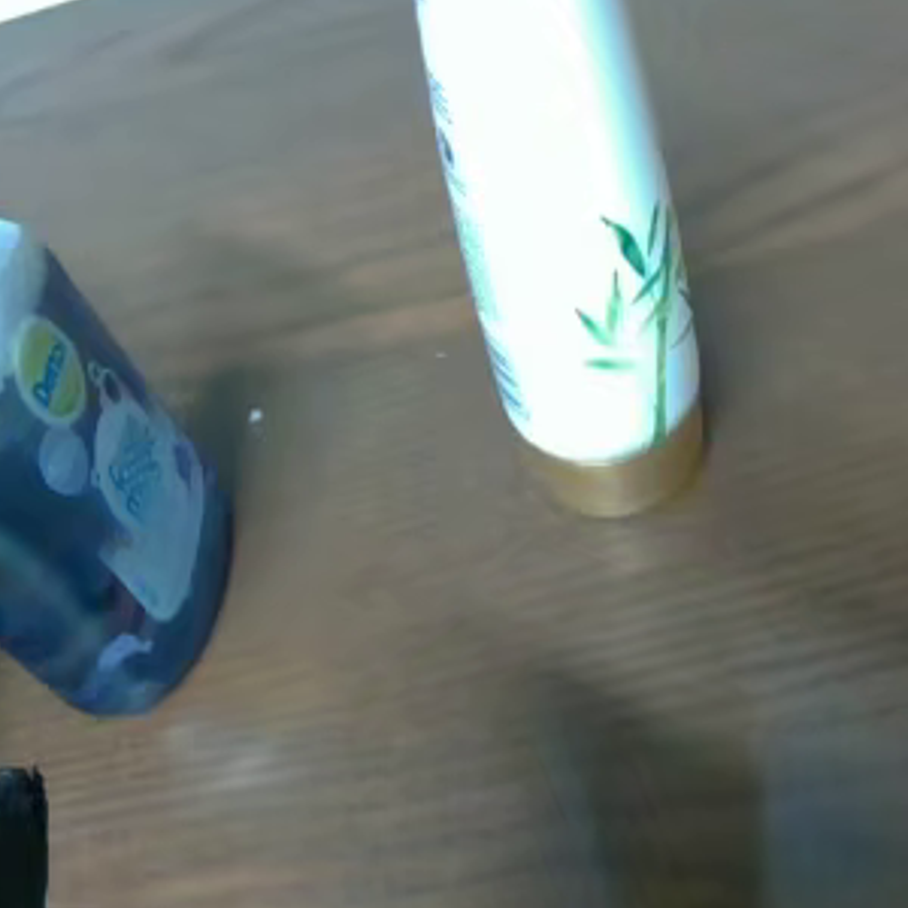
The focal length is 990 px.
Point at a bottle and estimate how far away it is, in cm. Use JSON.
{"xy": [549, 152], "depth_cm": 17.2}
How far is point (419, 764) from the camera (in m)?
0.225
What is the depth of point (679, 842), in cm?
20.1
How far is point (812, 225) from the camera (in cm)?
30.1
